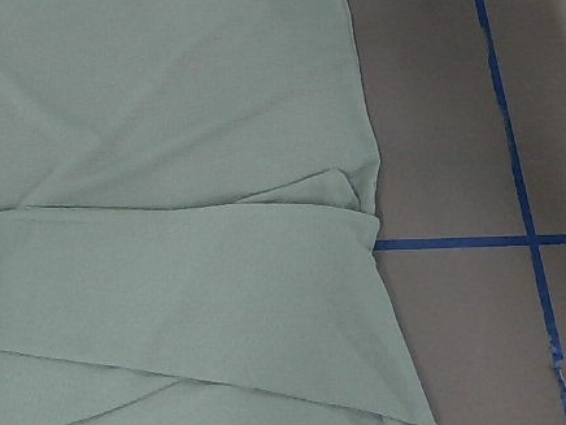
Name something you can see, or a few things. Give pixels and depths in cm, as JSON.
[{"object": "olive green long-sleeve shirt", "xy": [125, 319], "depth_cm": 80.0}]
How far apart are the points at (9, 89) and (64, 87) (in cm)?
5.4
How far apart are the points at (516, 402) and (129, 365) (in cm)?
34.3
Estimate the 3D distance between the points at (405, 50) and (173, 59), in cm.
24.5
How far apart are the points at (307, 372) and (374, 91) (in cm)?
29.7
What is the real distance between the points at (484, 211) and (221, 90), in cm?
28.3
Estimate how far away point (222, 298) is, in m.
0.809
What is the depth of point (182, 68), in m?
0.911
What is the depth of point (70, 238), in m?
0.825
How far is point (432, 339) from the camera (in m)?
0.814
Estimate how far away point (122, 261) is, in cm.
82.0
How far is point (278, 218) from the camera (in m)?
0.830
